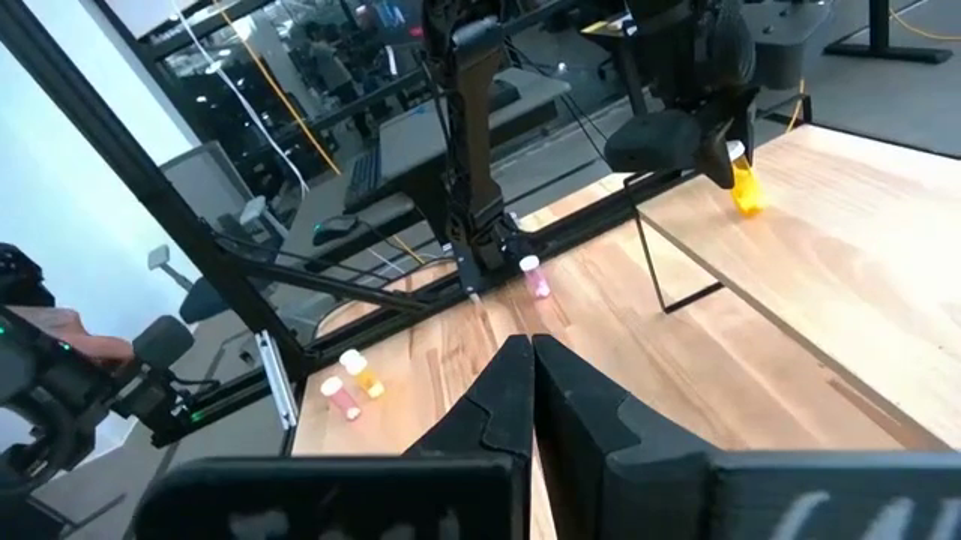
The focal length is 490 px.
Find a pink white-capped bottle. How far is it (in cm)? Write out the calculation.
Location: (532, 270)
Edges: (526, 256), (543, 298)
Size in pixels = √((543 − 526)² + (298 − 256)²) = 45 px
Real size ≈ 6.7 cm
Depth = focal length × real size ÷ size in pixels = 490 × 6.7 ÷ 45 = 73.0 cm
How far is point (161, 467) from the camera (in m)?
2.387
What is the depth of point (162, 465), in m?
2.392
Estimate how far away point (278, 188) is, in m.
3.406
